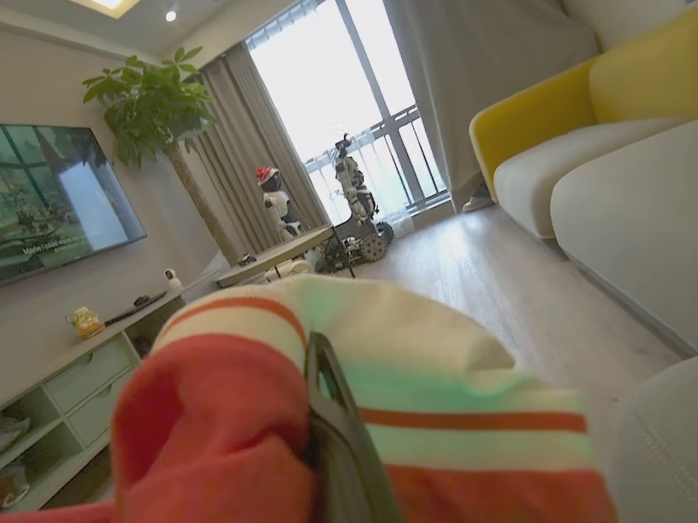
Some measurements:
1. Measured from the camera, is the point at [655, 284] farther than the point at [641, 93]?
no
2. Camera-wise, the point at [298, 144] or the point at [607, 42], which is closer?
the point at [607, 42]
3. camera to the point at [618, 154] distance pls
4.6 ft
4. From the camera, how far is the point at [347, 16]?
11.6 ft
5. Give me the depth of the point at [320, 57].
11.9 ft
